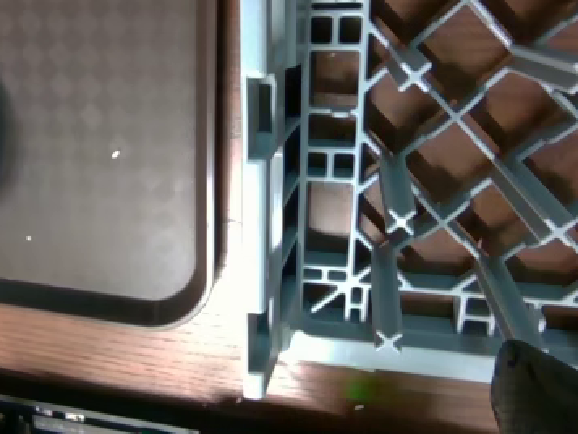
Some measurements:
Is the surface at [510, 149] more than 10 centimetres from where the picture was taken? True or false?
True.
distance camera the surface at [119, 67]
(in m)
Approx. 0.283 metres.
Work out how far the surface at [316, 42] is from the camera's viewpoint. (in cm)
Approx. 25.5 centimetres.
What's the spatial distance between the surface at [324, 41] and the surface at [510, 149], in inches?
Approx. 4.3 inches.
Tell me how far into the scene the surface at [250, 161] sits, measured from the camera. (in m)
Approx. 0.190 metres.
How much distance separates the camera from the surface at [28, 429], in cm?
Approx. 37.0 centimetres.
